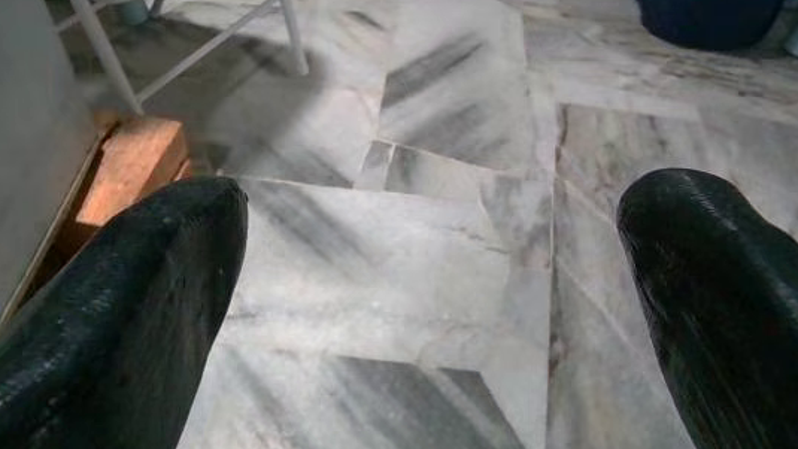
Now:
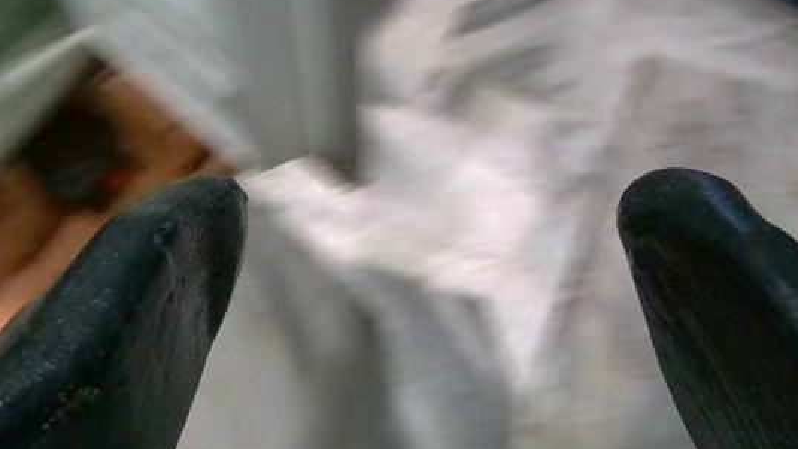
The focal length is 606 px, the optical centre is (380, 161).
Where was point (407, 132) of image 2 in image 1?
[364, 211]
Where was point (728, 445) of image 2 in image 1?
on the gripper
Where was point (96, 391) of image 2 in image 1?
on the gripper
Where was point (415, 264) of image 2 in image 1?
[407, 348]
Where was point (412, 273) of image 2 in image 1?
[406, 358]
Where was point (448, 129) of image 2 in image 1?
[404, 201]
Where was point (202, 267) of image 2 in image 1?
on the gripper
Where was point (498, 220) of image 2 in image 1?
[475, 285]
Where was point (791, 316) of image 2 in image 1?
on the gripper
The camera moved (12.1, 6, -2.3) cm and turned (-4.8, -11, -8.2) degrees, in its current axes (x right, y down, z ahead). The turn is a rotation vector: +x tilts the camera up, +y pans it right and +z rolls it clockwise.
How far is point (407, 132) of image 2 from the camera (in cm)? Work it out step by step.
Same point in image 1: (364, 211)
Lens distortion: small
With the camera's turn undone = (364, 211) rotated by (4.8, 11, 8.2) degrees = (477, 166)
Parallax in x = 477 - 407 = 70 px
Pixels from centre = 477 - 380 = 97 px
Depth = (focal length · move right - pixels from centre · move ahead) / parallax = (606 · 12.1 - 97 · (-2.3)) / 70 = (7332.6 - (-223.1)) / 70 = 7555.7 / 70 = 107.9 cm
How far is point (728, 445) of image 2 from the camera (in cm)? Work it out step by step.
Same point in image 1: it moves with the camera, so can't triangulate
Depth by eye ≈ 7.5 cm
